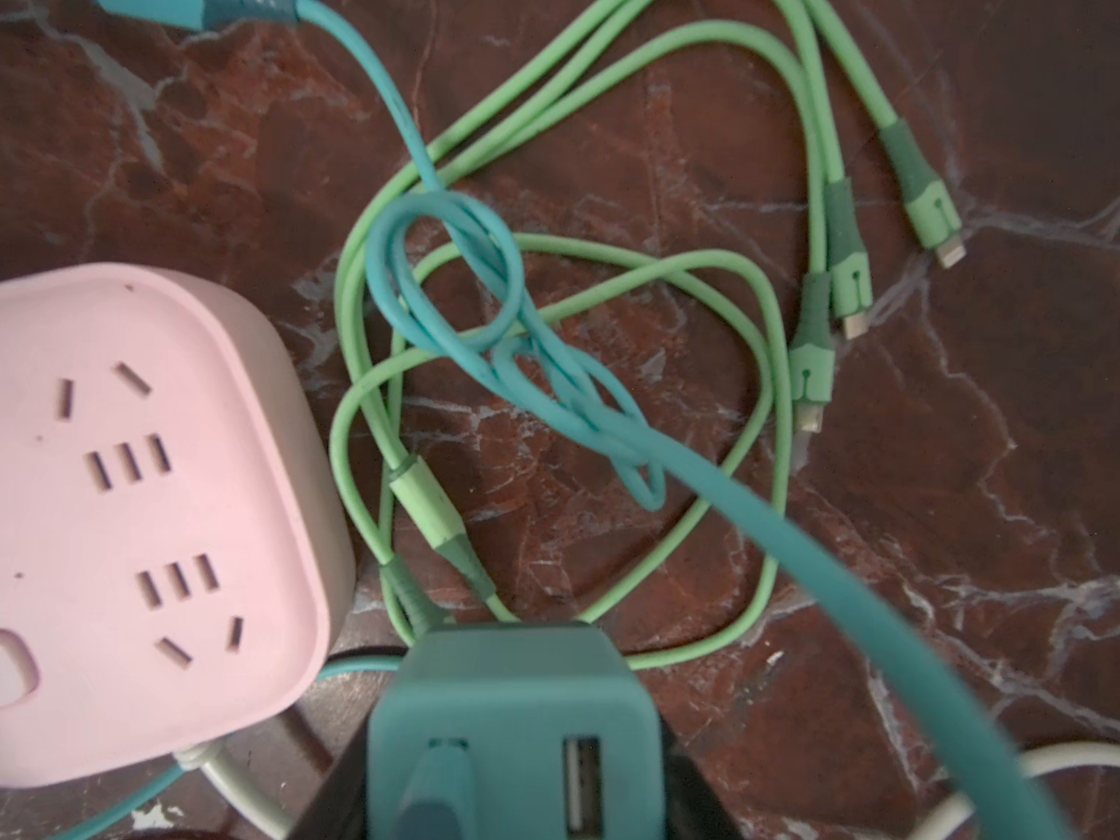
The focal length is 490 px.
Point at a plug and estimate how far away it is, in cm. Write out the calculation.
Location: (933, 215)
Opposite edges: (892, 124), (955, 263)
Size in pixels = sqrt((955 - 892)^2 + (263 - 124)^2) = 153 px
Physical size: about 3.9 cm
Distance = focal length * physical size / size in pixels = 490 * 3.9 / 153 = 12.5 cm
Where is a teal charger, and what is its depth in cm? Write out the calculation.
Location: (513, 741)
Opposite edges: (368, 747), (661, 747)
Size in pixels = 661 - 368 = 293 px
Physical size: about 3.9 cm
Distance = focal length * physical size / size in pixels = 490 * 3.9 / 293 = 6.5 cm
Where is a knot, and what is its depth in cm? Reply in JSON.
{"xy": [518, 334], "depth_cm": 11.0}
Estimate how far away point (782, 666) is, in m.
0.155
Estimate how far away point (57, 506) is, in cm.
9.9
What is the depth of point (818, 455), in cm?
14.3
